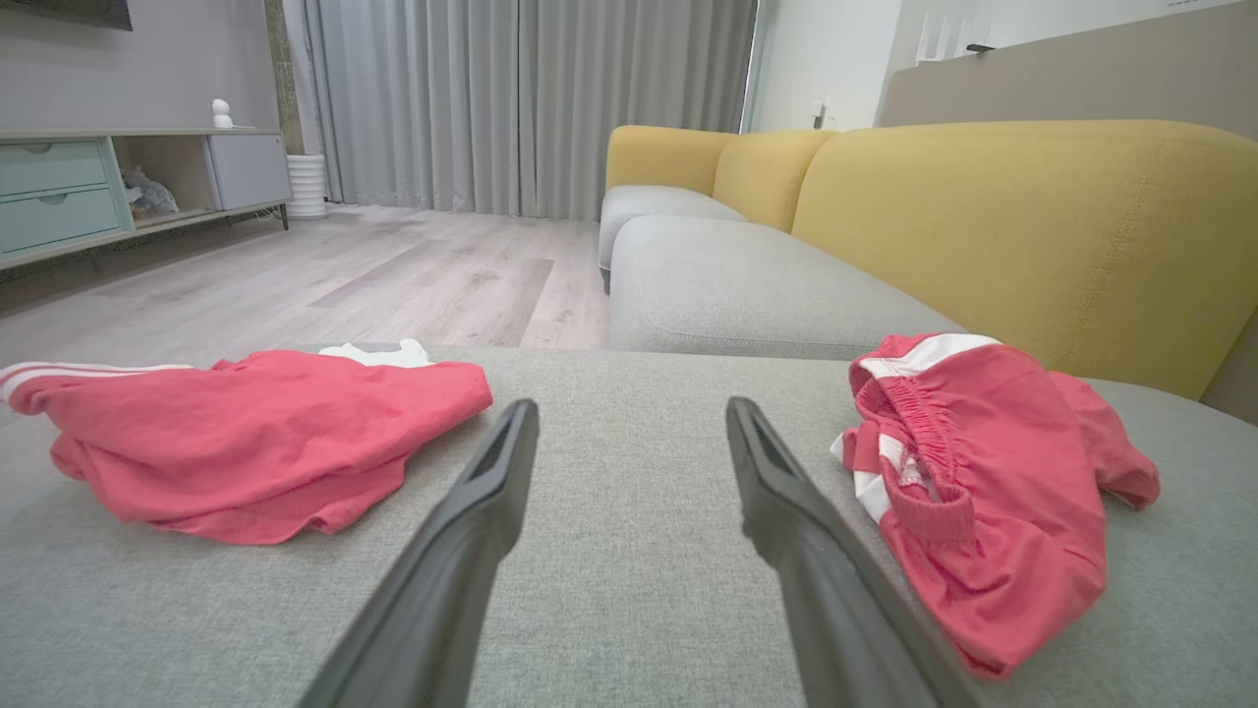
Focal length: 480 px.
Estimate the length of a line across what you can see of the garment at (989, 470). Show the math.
Physical span: about 18.9 cm
Edge pixels: (891, 336), (1089, 605)
Apparent span = sqrt((1089 - 891)^2 + (605 - 336)^2) = 334 px
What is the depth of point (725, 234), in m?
1.24
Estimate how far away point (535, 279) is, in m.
2.06
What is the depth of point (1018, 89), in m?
1.11
